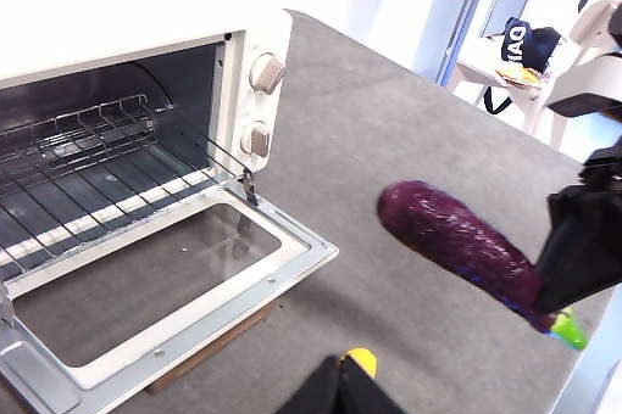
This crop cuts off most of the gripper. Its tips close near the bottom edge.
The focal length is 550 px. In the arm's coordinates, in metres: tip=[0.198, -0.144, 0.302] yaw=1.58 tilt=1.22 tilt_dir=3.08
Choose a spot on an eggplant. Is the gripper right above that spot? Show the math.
Eggplant: pixel (464, 250)
Going straight down, the gripper lands: below the image
Error right in the image ≈ 0.102 m
Error up in the image ≈ 0.203 m
Image right, in the arm's axes = (cos(yaw), sin(yaw)) = (cos(1.58), sin(1.58)) = (-0.009, 1.000)
Image up, in the arm's axes = (-sin(yaw), cos(yaw)) = (-1.000, -0.009)
Move = error right × image right + error up × image up = 0.102 × (-0.009, 1.000) + 0.203 × (-1.000, -0.009) = (-0.204, 0.100) m
New position = tip + move = (0.198, -0.144) + (-0.204, 0.100) = (-0.006, -0.044) m
Length of the move = √((-0.204)² + 0.100²) = 0.227 m
Lined up (within 0.02 m)? 0.227 ≥ 0.02, so no
